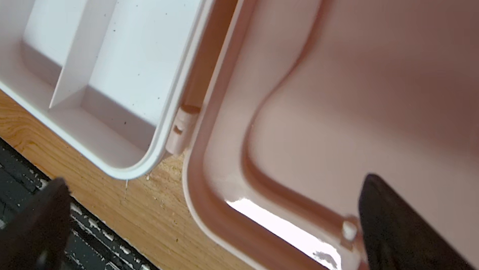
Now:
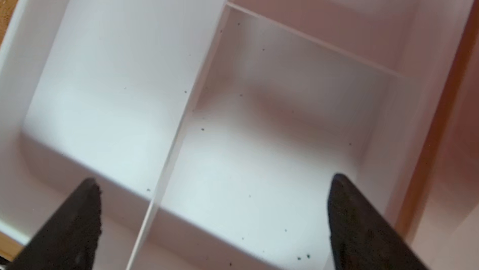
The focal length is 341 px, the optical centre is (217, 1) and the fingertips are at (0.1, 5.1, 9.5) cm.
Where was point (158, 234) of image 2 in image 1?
[87, 103]
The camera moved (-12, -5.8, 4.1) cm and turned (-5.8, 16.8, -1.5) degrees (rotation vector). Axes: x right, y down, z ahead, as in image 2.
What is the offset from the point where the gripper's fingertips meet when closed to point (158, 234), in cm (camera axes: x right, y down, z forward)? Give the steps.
Same point in image 1: (87, 103)
Lens distortion: small
Corrected for the turn = (87, 103) rotated by (5.8, -16.8, 1.5) degrees = (-43, 75)
Parallax in x = -43 − 158 = -201 px
Pixels from centre = -43 − 217 = -260 px
Depth = (focal length × move right − pixels from centre × move ahead) / parallax = (341 × (-12) − (-260) × 4.1) / (-201) = (-4092 − (-1066)) / (-201) = -3026 / (-201) = 15.1 cm
Right of the camera ≈ -2.6 cm
Down from the camera ≈ 9.7 cm
Offset = (right, down, depth) − fingertips = (-2.6, 9.7, 15.1) − (0.1, 5.1, 9.5) = (-2.7, 4.6, 5.6) cm
Is that point where the fingertips would close? no
